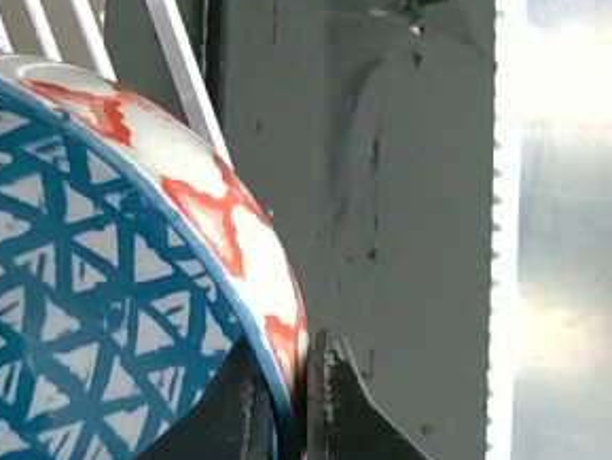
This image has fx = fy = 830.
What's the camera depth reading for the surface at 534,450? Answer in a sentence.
The distance from the camera to the surface at 534,450 is 345mm.
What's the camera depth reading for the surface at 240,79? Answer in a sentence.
The distance from the camera to the surface at 240,79 is 288mm.
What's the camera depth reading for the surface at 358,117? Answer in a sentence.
The distance from the camera to the surface at 358,117 is 305mm.
